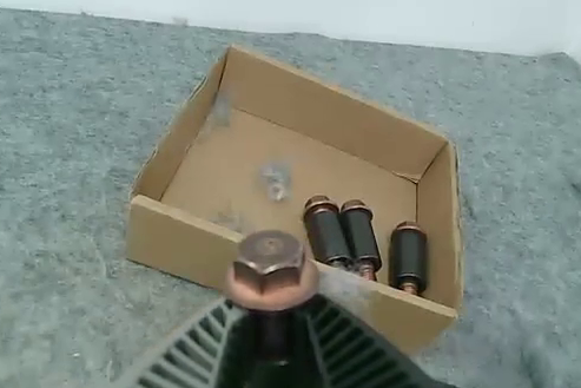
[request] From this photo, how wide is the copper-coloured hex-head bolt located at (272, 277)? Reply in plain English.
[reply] A grasp on the copper-coloured hex-head bolt located at (272, 277) requires a jaw opening of about 2.1 cm.
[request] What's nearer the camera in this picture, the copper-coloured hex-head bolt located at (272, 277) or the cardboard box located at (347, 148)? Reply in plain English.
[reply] In this photo, of the copper-coloured hex-head bolt located at (272, 277) and the cardboard box located at (347, 148), the one closer to the camera is the copper-coloured hex-head bolt.
